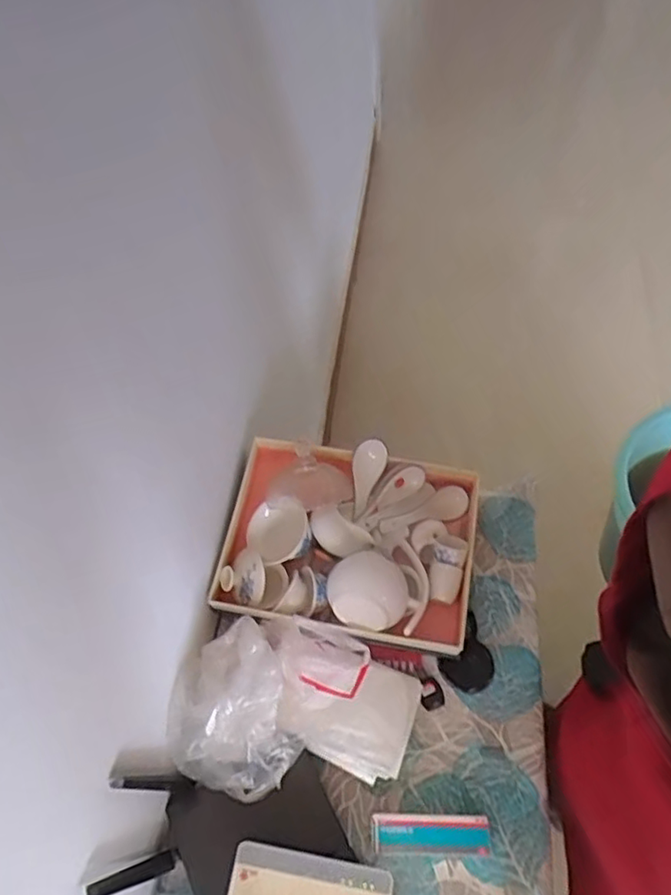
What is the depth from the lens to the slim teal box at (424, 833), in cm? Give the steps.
Edge pixels: (371, 832), (490, 835)
Actual size across the line of sight ≈ 11.4 cm
Size in the image = √((490 - 371)² + (835 - 832)²) = 119 px
Focal length ≈ 600 px
Distance from the camera = focal length · actual size / size in the image = 600 · 11.4 / 119 = 57.5 cm
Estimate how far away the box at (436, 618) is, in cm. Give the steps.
Edge pixels: (229, 519), (473, 568)
Actual size across the line of sight ≈ 28.3 cm
Size in the image = √((473 - 229)² + (568 - 519)²) = 249 px
Distance from the camera = focal length · actual size / size in the image = 600 · 28.3 / 249 = 68.2 cm
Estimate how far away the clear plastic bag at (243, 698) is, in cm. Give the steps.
Edge pixels: (244, 615), (244, 802)
Actual size across the line of sight ≈ 18.3 cm
Size in the image = 802 - 615 = 187 px
Distance from the camera = focal length · actual size / size in the image = 600 · 18.3 / 187 = 58.7 cm
